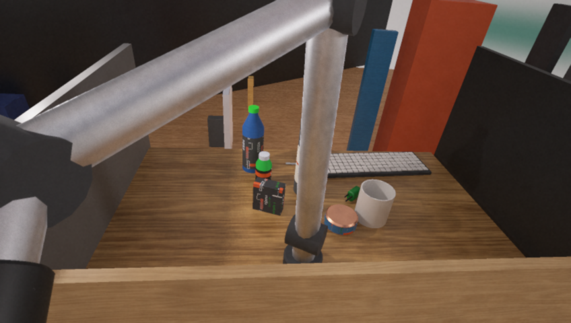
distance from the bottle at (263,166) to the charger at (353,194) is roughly 265 millimetres
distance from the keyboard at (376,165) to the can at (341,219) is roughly 335 millimetres
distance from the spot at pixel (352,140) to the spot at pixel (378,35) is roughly 730 millimetres
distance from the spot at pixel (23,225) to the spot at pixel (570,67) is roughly 2016 millimetres
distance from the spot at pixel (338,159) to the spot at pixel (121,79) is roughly 873 millimetres
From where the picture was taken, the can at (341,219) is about 784 millimetres away.
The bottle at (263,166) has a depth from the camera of 881 millimetres.
